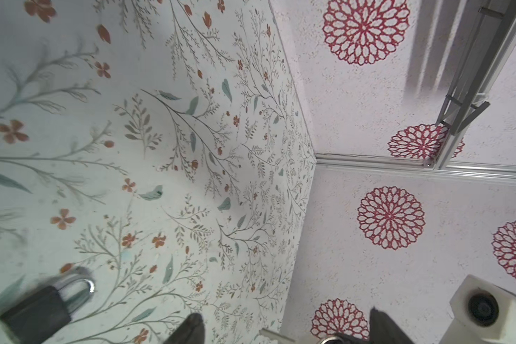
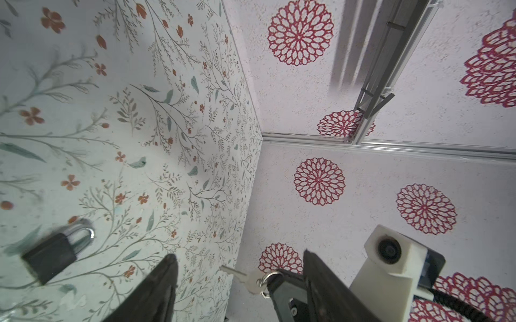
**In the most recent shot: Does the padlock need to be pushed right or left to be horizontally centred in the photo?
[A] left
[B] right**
[B]

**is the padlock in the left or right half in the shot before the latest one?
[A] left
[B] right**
[A]

